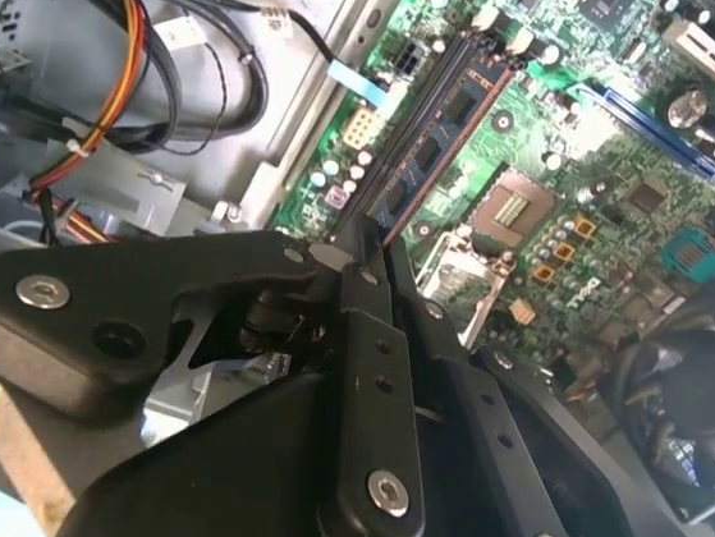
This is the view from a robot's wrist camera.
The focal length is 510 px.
### How far back from the lens is the motherboard at (559, 146)?
1. 27.9 centimeters 2. 14.1 centimeters 3. 19.8 centimeters
1

### Tell me the depth offset from the surface at (441, 316) to the surface at (697, 333).
1. 14.8 centimeters 2. 28.8 centimeters 3. 56.2 centimeters
1

### How far is the motherboard at (559, 146) away from the surface at (620, 201)?
1. 2.7 centimeters 2. 1.3 centimeters 3. 5.7 centimeters
3

### in the picture how much farther away the surface at (47, 35) is than the surface at (85, 321)
1. 10.0 centimeters 2. 17.7 centimeters
2

### Camera-to-surface at (620, 201) range?
1. 13.9 centimeters 2. 3.0 centimeters 3. 29.9 centimeters 4. 6.5 centimeters
3

### what is distance of the surface at (366, 15) to the camera
1. 5.9 centimeters 2. 24.8 centimeters 3. 2.9 centimeters 4. 12.1 centimeters
2

### How far away does the surface at (491, 109) sit from the point where this was shot?
1. 26.5 centimeters 2. 53.9 centimeters
1

### How far does the surface at (441, 316) sit from the surface at (366, 15)?
1. 18.7 centimeters 2. 5.2 centimeters 3. 2.7 centimeters 4. 9.8 centimeters
1

